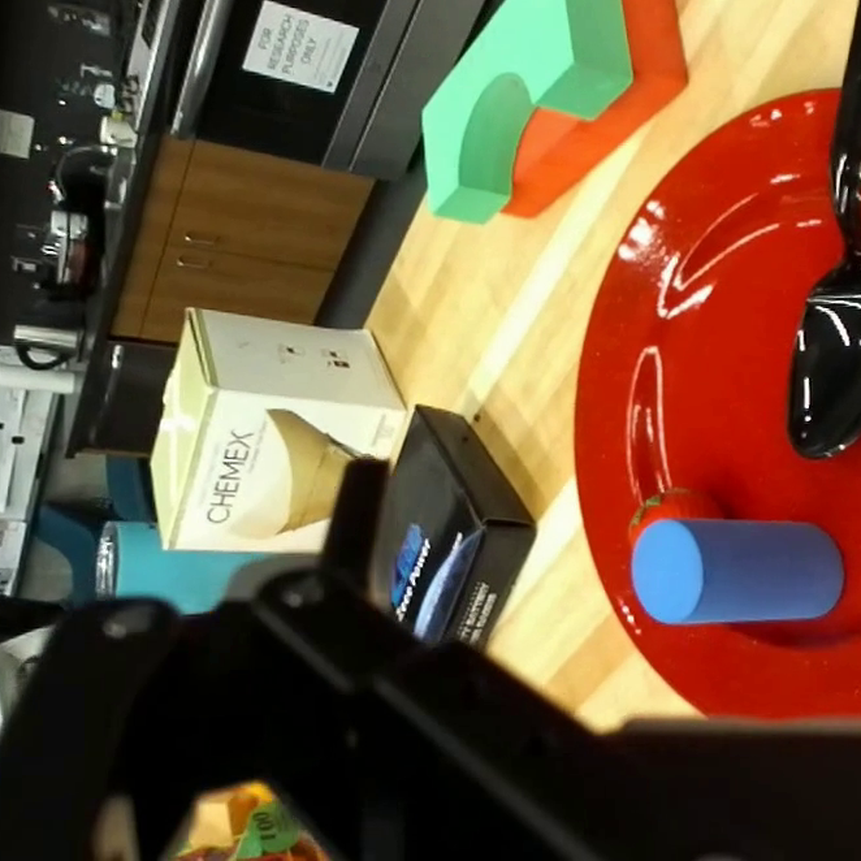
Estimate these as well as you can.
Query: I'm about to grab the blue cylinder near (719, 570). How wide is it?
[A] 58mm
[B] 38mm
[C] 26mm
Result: [B]
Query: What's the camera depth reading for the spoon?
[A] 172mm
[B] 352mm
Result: [B]
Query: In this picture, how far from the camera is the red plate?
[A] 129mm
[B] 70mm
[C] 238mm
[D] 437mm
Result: [D]
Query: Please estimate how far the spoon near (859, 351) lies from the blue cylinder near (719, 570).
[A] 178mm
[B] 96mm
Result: [B]
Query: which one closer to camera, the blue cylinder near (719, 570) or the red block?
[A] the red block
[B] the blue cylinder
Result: [B]
